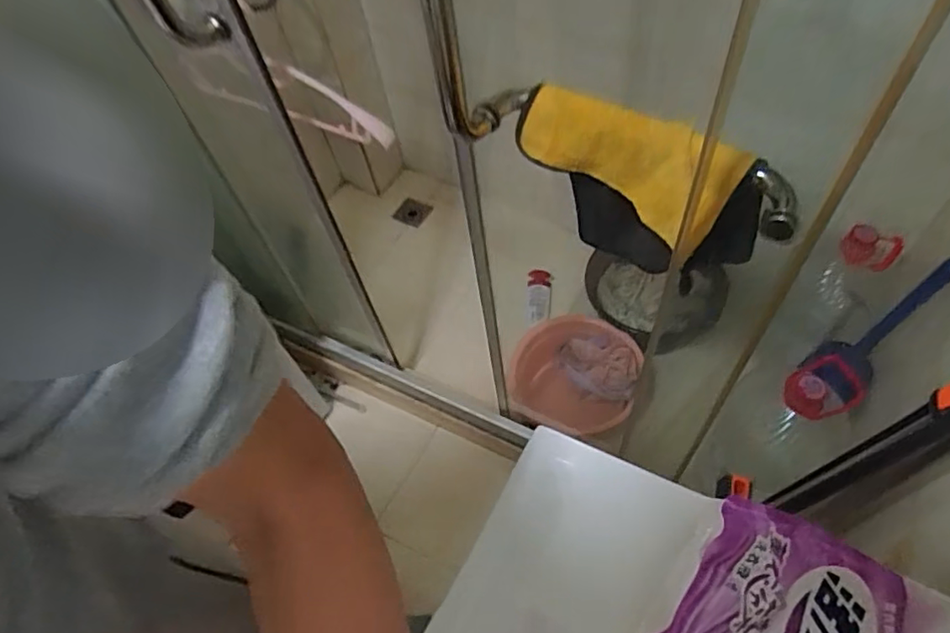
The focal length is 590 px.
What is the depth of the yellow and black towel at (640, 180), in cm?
76.3
